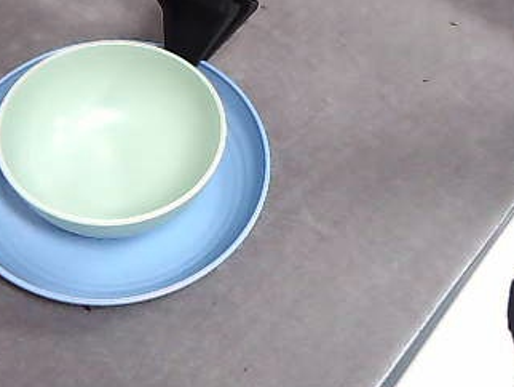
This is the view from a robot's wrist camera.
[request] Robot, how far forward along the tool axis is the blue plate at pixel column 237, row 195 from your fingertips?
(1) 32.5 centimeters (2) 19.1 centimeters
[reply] 1
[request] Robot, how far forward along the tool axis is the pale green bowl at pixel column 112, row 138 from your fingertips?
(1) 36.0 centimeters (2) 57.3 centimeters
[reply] 1
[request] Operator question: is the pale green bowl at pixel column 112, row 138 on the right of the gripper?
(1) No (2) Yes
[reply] 1
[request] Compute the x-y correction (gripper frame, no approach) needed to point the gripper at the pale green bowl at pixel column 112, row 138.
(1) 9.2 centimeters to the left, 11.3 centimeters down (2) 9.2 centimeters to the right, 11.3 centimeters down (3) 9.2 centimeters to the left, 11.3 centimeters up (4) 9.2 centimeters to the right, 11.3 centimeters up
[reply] 1
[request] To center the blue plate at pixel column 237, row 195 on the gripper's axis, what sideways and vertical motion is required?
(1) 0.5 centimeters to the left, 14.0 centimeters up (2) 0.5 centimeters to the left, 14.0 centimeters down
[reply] 2
